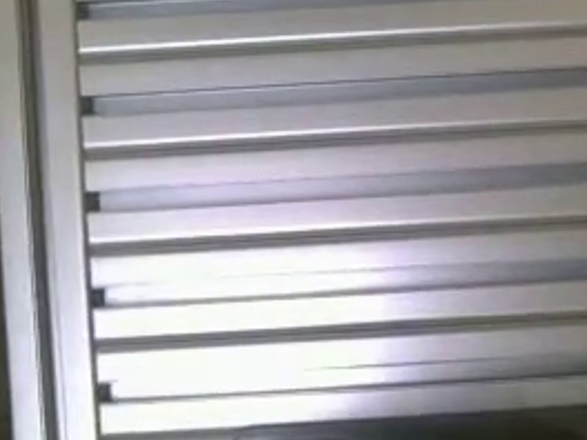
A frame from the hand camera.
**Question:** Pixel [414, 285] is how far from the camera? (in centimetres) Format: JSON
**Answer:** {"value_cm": 35.9}

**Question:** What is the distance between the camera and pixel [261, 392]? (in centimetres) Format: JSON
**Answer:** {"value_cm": 36.4}

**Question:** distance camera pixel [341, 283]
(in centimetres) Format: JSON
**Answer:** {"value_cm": 36.4}

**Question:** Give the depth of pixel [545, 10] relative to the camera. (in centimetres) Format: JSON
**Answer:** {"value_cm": 36.3}

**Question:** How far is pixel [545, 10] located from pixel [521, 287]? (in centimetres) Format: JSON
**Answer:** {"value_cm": 11.6}

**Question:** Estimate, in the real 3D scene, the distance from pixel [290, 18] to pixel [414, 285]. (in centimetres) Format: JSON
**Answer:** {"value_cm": 12.3}

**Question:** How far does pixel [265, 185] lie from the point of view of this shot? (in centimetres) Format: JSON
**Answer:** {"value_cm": 37.4}

